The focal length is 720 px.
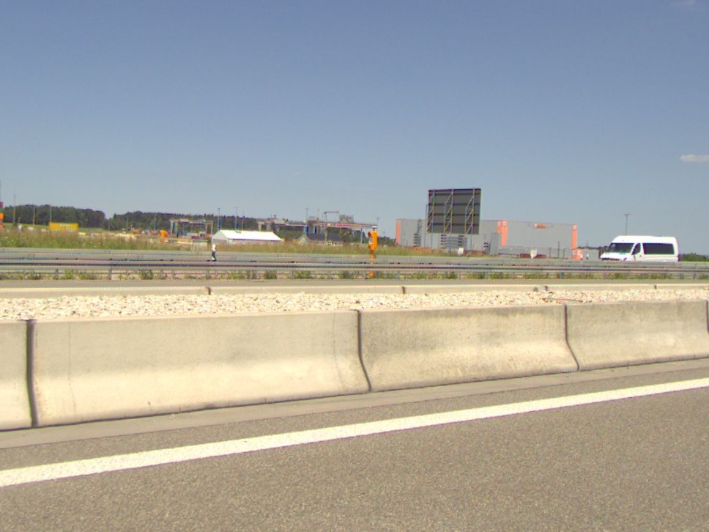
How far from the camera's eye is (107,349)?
5980 mm

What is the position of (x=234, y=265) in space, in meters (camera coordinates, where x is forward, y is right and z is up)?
(29.13, -4.94, 0.00)

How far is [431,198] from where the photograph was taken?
58.8m

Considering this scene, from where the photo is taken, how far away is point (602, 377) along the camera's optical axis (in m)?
8.97

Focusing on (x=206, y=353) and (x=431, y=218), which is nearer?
(x=206, y=353)

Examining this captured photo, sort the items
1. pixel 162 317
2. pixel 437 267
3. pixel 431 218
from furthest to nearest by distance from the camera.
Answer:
pixel 431 218, pixel 437 267, pixel 162 317

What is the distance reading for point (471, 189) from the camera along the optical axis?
56081 mm

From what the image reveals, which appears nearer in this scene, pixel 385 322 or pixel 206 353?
pixel 206 353

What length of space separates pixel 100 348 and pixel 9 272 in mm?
19216

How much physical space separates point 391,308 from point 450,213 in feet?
163

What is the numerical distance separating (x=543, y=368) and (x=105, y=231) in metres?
34.0

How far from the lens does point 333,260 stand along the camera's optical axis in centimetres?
3138

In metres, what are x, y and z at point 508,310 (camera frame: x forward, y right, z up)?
(9.41, 1.85, -0.52)

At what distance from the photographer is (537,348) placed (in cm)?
968

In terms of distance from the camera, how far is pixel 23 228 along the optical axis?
124ft

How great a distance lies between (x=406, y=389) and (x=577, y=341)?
353 cm

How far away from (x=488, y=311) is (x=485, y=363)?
656 millimetres

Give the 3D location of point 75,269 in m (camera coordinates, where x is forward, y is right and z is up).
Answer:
(24.81, -10.02, -0.14)

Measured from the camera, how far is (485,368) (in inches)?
350

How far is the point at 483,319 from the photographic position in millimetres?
9144

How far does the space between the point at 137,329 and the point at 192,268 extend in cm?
2326

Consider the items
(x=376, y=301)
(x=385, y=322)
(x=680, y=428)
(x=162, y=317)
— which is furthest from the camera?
(x=376, y=301)

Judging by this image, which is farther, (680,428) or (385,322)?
(385,322)
